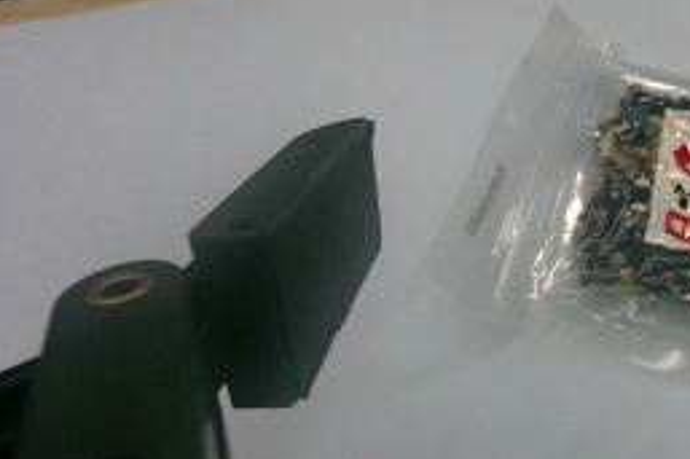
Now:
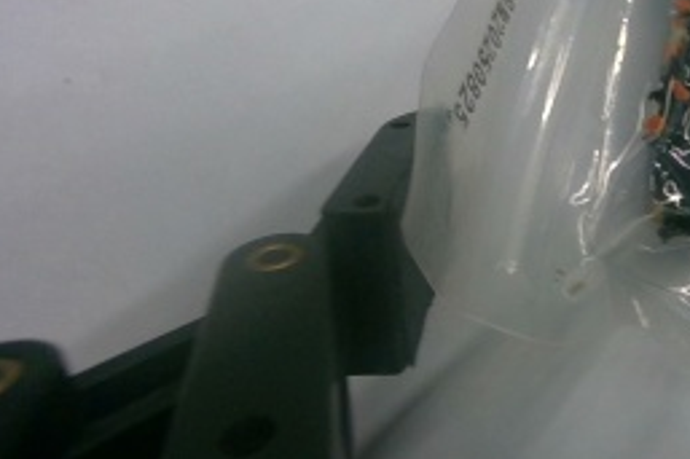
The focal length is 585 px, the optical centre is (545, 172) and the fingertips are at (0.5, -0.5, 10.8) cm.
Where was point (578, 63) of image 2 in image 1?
[539, 207]
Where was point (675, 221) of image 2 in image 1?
[589, 276]
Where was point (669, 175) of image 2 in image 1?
[589, 256]
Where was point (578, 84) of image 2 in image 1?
[539, 217]
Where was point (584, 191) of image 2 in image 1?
[542, 269]
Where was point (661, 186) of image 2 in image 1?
[583, 262]
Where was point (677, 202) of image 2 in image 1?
[593, 269]
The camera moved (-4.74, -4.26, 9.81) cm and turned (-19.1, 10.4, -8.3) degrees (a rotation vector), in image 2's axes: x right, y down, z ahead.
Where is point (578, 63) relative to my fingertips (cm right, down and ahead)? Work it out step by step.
Match in image 1: (539, 207)
Lens distortion: small
Corrected for the turn = (539, 207) rotated by (19.1, -10.4, 8.3) degrees = (438, -3)
Shift in x = 438 - 578 = -140 px
Pixels from centre = 438 - 545 = -107 px
Depth = (focal length * move right - pixels from centre * move ahead) / shift = (585 * (-4.74) - (-107) * 9.81) / (-140) = (-2772.9 - (-1049.67)) / (-140) = -1723.23 / (-140) = 12.3 cm
Right of the camera = (x - centre x) * depth / focal length = (578 - 545) * 12.3 / 585 = 0.7 cm
Down from the camera = (y - centre y) * depth / focal length = (63 - 172) * 12.3 / 585 = -2.3 cm
From the fingertips = (right, down, depth) - fingertips = (0.7, -2.3, 12.3) - (0.5, -0.5, 10.8) = (0.2, -1.8, 1.5) cm
If I closed now, would that point be between the fingertips? no
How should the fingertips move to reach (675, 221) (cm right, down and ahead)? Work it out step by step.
Match in image 1: (589, 276)
Lens distortion: small
Corrected for the turn = (589, 276) rotated by (19.1, -10.4, 8.3) degrees = (481, 77)
Shift in x = 481 - 675 = -194 px
Pixels from centre = 481 - 545 = -64 px
Depth = (focal length * move right - pixels from centre * move ahead) / shift = (585 * (-4.74) - (-64) * 9.81) / (-194) = (-2772.9 - (-627.84)) / (-194) = -2145.06 / (-194) = 11.1 cm
Right of the camera = (x - centre x) * depth / focal length = (675 - 545) * 11.1 / 585 = 2.5 cm
Down from the camera = (y - centre y) * depth / focal length = (221 - 172) * 11.1 / 585 = 0.9 cm
From the fingertips = (right, down, depth) - fingertips = (2.5, 0.9, 11.1) - (0.5, -0.5, 10.8) = (2.0, 1.4, 0.3) cm
If I closed now, would that point be between the fingertips? maybe
